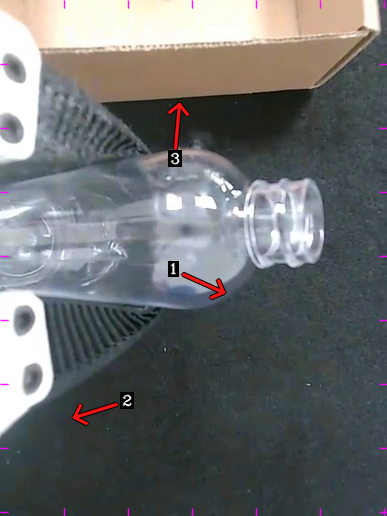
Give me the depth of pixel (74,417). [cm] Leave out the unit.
17.3
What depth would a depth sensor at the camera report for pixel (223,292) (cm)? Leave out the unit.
18.3
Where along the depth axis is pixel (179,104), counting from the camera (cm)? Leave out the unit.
18.5
